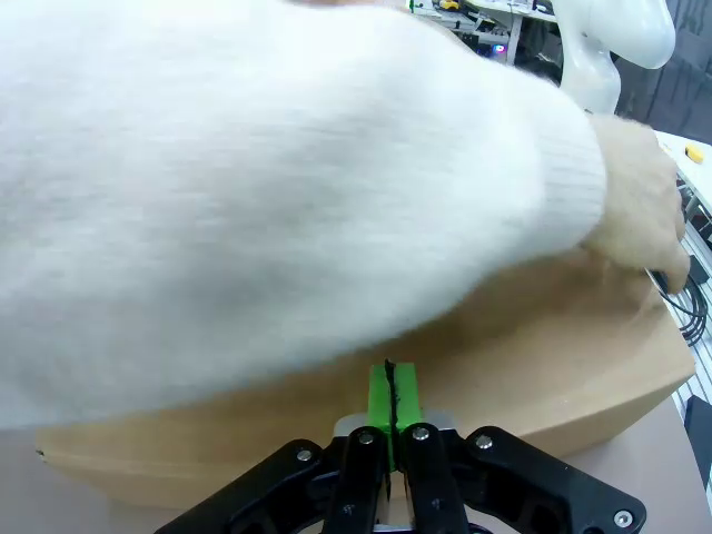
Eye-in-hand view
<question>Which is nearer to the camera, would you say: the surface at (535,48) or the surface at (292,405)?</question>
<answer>The surface at (292,405).</answer>
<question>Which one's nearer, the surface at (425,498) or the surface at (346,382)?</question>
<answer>The surface at (425,498).</answer>
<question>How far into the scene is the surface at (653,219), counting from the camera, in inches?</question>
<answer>6 inches.</answer>
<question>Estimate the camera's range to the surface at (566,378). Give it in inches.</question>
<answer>7 inches.</answer>
